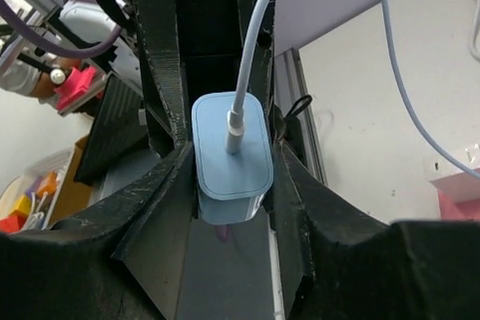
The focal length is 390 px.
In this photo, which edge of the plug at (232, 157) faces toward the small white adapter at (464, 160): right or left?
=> right
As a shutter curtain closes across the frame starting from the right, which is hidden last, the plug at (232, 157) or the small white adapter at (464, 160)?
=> the plug
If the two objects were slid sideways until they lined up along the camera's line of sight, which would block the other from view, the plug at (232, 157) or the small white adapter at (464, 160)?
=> the plug
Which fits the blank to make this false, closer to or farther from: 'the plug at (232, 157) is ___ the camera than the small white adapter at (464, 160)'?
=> farther from
